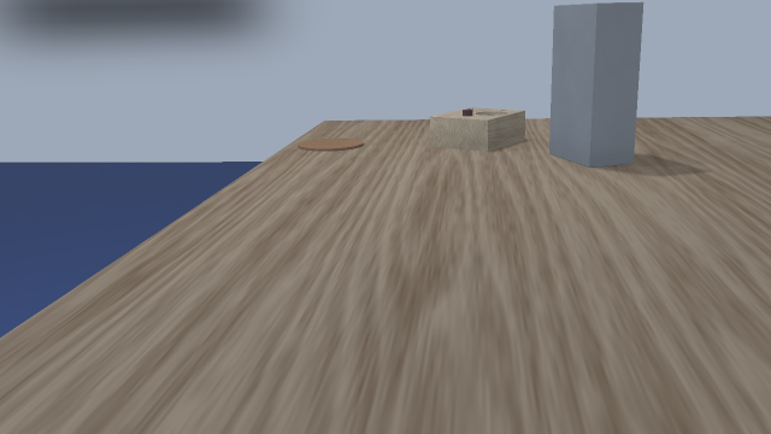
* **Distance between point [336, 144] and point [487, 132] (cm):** 23.4 cm
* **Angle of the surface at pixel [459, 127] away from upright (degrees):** 0 degrees
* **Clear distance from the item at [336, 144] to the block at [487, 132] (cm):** 10.4 cm
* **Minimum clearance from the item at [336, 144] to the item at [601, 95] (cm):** 28.3 cm
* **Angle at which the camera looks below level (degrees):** 15 degrees
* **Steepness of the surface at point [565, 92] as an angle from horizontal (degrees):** 90 degrees
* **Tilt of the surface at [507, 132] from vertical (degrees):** 0 degrees
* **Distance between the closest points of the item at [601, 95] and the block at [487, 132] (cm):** 8.4 cm
